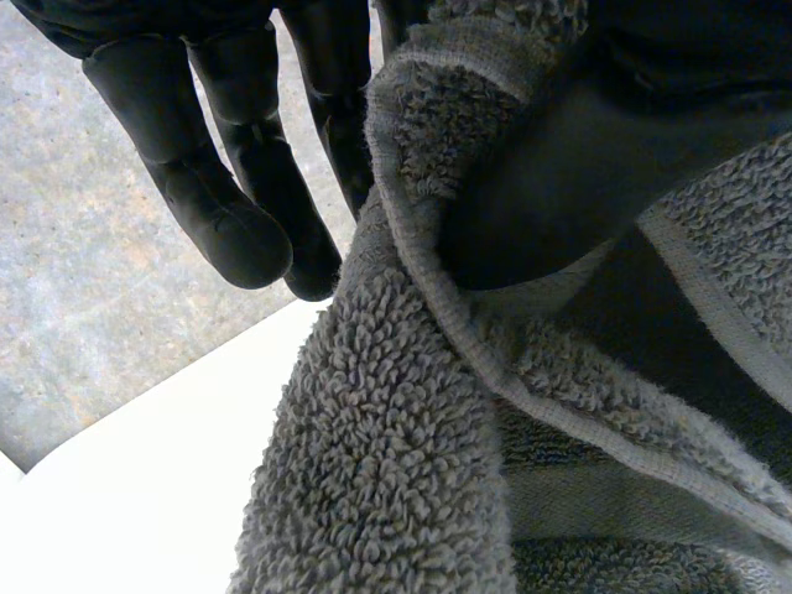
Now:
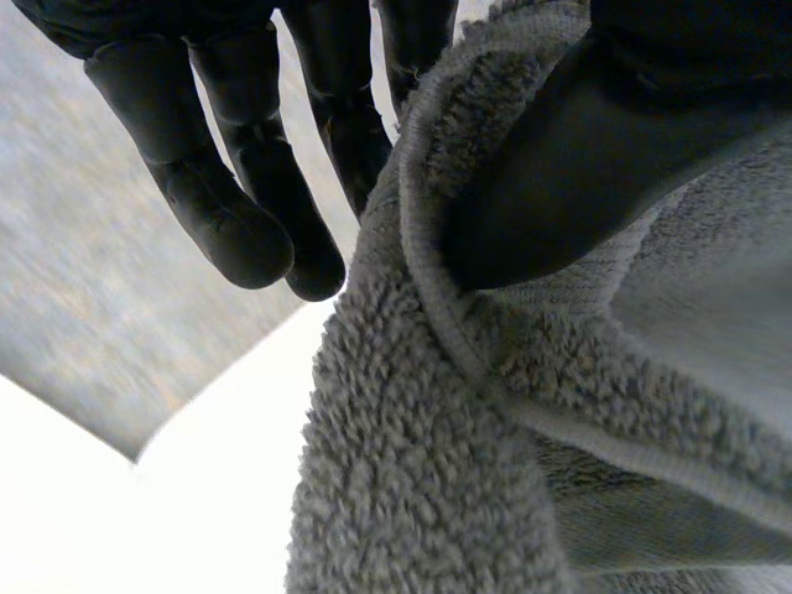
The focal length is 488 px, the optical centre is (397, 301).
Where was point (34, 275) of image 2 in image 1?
out of view
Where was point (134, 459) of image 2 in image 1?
[25, 471]
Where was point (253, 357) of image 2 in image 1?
[170, 380]
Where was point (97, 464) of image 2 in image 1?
out of view
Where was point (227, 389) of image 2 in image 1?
[136, 408]
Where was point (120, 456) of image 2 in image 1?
[11, 465]
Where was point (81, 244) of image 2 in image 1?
[15, 244]
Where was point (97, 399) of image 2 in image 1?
[1, 401]
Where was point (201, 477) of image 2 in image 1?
[75, 490]
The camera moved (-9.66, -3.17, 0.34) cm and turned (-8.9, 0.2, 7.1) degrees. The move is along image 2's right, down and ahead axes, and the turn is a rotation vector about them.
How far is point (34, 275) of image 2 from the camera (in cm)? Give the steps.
Match in image 1: out of view, so can't triangulate
Estimated depth: about 51.6 cm
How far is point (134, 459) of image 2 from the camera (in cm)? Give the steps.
Match in image 1: (25, 471)
Lens distortion: small
With the camera's turn undone = (25, 471) rotated by (8.9, -0.2, -7.1) degrees = (58, 432)
Shift in x = 58 - 134 = -76 px
Pixels from centre = 58 - 397 = -339 px
Depth = (focal length * move right - pixels from centre * move ahead) / shift = (488 * (-9.66) - (-339) * 0.34) / (-76) = (-4714.08 - (-115.26)) / (-76) = -4598.82 / (-76) = 60.5 cm
